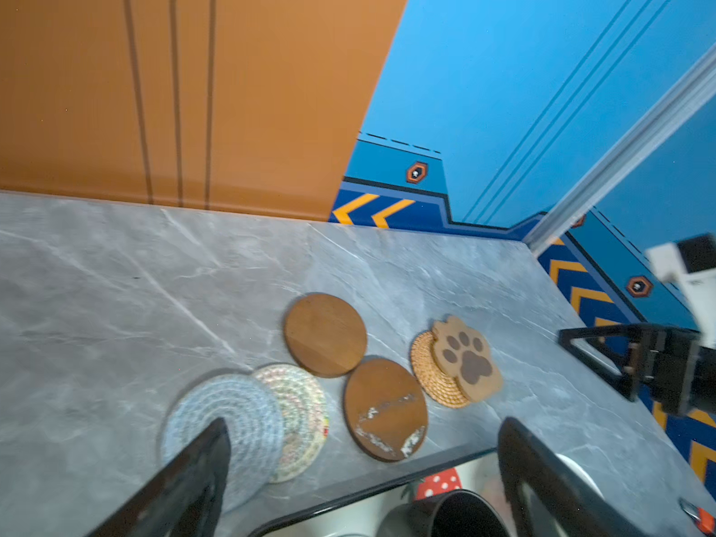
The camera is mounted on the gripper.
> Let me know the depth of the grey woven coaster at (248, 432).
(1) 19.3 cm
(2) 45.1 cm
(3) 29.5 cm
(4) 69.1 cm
3
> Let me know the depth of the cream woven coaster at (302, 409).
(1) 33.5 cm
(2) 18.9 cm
1
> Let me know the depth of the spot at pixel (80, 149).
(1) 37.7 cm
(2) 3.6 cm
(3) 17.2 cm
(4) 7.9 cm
1
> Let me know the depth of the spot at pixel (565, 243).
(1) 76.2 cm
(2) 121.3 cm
1
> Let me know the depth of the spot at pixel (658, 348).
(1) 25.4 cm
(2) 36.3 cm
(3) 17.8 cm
1
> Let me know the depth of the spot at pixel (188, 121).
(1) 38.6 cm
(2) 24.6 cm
1
